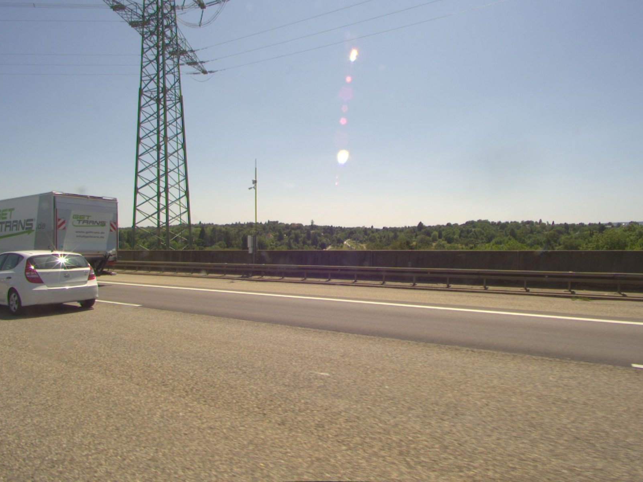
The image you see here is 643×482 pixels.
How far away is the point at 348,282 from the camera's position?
1719 cm

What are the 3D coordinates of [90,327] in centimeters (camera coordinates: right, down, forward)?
(-454, 164, 778)

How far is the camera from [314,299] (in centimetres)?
1211

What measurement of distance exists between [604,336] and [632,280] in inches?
260

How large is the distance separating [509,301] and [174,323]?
9.37 meters

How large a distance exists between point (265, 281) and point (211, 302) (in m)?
7.50

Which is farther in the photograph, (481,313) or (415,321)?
(481,313)

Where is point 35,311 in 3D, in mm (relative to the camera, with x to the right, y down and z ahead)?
(-7063, 1673, 9764)

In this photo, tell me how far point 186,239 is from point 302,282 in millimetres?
53840

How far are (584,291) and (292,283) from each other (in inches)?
441

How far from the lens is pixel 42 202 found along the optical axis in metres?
16.0

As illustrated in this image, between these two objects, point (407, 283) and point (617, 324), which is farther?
point (407, 283)

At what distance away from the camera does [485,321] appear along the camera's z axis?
8.36m

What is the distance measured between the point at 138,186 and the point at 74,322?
196 ft

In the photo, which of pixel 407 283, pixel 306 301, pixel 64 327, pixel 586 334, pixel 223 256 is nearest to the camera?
pixel 586 334

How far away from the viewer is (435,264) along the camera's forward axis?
639 inches

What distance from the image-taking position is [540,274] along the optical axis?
1313cm

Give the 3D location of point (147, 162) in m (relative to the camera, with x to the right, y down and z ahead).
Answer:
(-27.24, -11.82, 62.19)

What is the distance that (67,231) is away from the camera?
1564 cm

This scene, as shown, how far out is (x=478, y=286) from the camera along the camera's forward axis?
1475 cm

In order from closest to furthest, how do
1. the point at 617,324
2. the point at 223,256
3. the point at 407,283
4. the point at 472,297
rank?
the point at 617,324
the point at 472,297
the point at 407,283
the point at 223,256

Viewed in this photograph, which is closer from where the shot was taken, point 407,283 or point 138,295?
point 138,295

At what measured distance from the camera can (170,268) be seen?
998 inches
